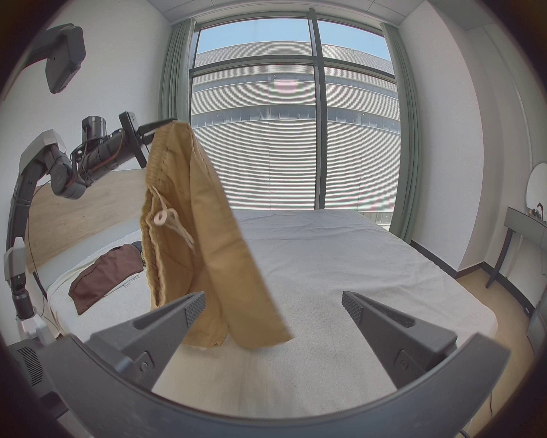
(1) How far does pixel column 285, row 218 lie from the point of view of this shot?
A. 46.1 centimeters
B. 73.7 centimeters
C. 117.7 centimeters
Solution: C.
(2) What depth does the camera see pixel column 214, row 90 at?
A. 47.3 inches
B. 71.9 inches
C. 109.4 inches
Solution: A.
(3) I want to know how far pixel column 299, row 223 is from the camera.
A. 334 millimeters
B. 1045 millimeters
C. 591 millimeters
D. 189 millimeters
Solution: B.
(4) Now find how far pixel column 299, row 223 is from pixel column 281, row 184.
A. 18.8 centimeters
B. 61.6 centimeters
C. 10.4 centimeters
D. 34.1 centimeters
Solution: B.
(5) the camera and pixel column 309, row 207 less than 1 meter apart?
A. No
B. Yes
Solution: A.
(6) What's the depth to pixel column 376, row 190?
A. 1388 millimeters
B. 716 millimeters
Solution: A.
